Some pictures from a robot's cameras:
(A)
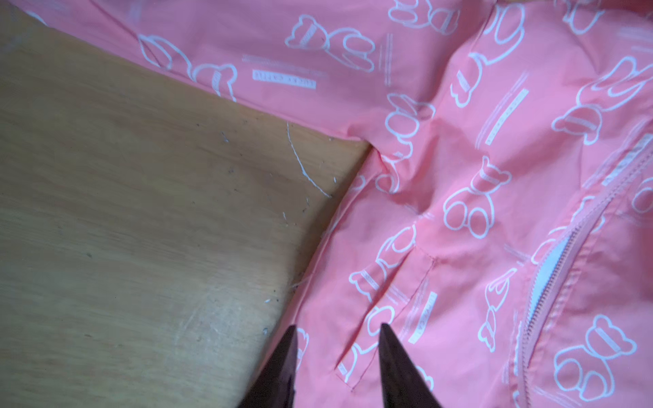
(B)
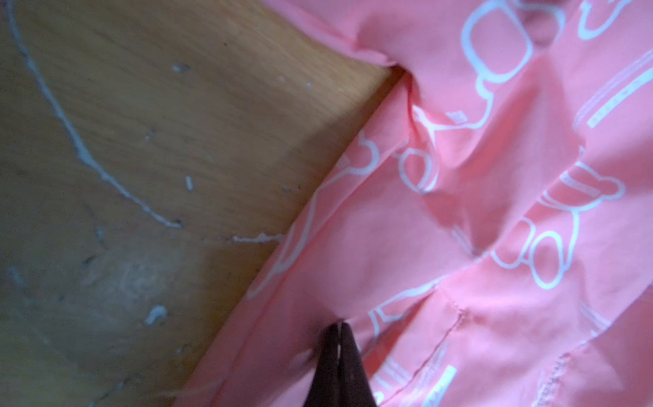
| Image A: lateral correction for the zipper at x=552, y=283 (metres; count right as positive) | 0.20 |
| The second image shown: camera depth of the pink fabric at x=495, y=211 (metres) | 0.10 |
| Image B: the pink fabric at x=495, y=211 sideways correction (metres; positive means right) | 0.07 |
